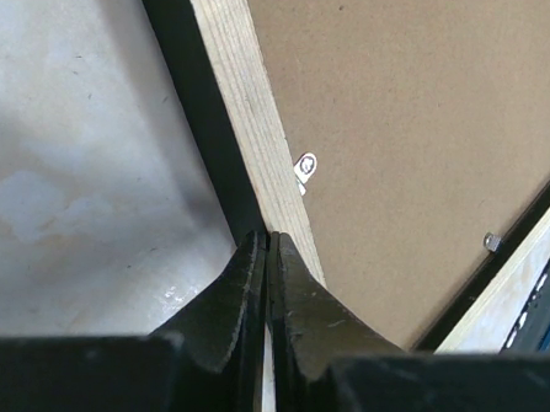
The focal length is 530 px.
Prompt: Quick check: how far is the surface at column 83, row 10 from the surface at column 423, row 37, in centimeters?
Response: approx 12.7 cm

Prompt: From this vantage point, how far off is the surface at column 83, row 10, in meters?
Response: Maybe 0.116 m.

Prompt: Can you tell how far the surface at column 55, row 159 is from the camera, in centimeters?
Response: Roughly 12.2 cm.

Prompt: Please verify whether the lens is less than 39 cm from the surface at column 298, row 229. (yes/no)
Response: Yes.

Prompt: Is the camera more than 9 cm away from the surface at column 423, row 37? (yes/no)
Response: Yes.

